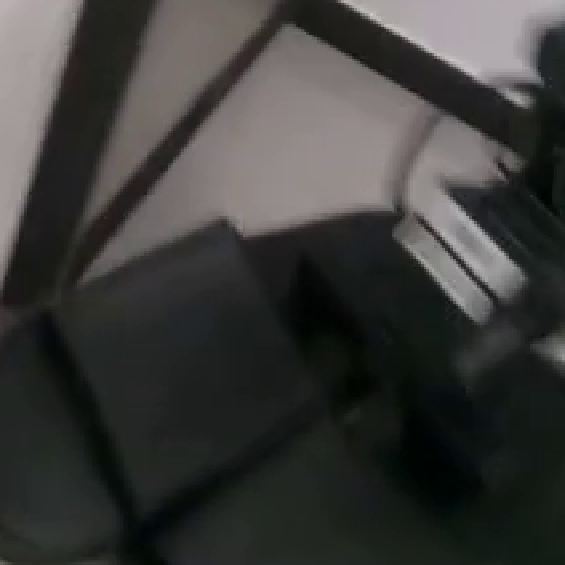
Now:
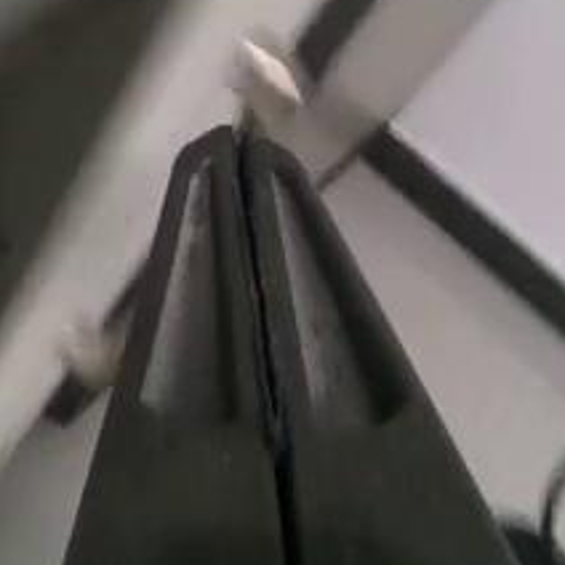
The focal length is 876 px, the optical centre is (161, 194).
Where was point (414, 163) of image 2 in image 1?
[335, 12]
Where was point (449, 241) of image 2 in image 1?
[388, 82]
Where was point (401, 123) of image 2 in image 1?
out of view
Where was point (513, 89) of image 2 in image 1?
out of view
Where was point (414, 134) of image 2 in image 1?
out of view
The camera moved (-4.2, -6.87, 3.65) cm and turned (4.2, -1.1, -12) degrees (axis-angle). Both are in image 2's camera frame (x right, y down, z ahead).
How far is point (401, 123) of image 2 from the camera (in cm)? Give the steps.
In image 1: out of view, so can't triangulate
Estimated depth ≈ 139.5 cm
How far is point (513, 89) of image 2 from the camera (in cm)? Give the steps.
In image 1: out of view, so can't triangulate
Estimated depth ≈ 127.3 cm
